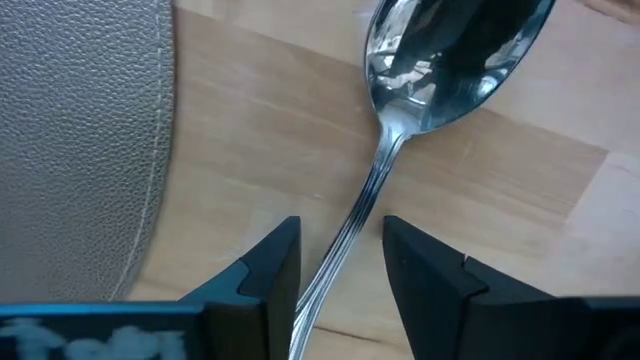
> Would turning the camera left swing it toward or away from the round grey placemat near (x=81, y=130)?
toward
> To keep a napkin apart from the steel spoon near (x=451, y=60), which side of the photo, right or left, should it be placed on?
left
